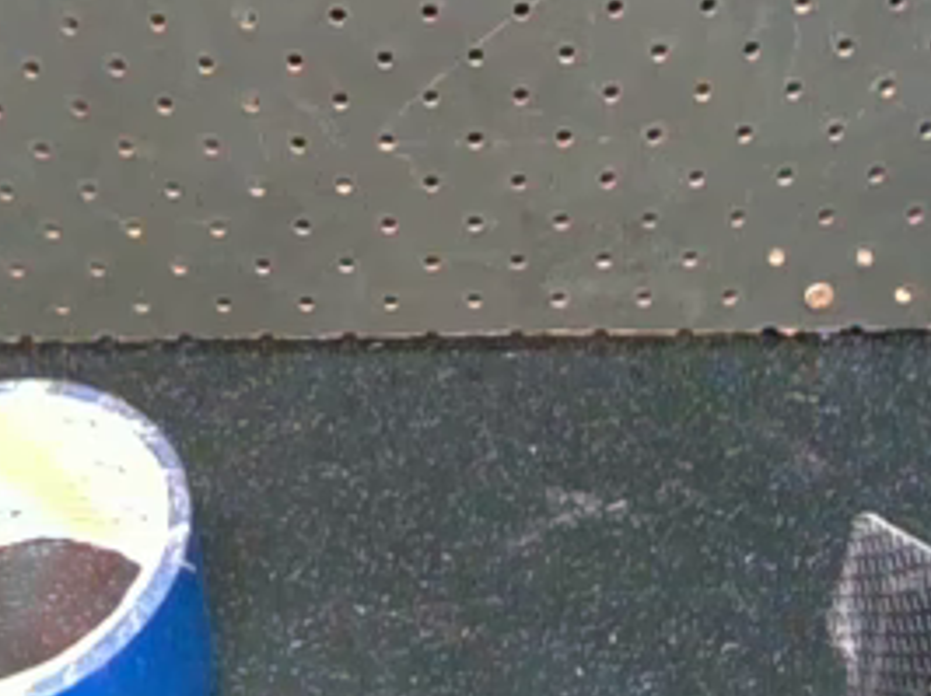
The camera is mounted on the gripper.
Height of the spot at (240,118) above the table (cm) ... 7.5
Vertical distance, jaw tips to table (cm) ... 15.4
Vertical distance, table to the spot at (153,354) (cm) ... 0.0
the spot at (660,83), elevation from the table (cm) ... 8.2
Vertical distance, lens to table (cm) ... 23.1
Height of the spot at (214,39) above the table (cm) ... 9.8
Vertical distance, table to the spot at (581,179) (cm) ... 5.4
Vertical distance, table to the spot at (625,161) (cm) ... 5.9
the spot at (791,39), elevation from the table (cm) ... 9.4
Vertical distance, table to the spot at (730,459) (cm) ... 0.0
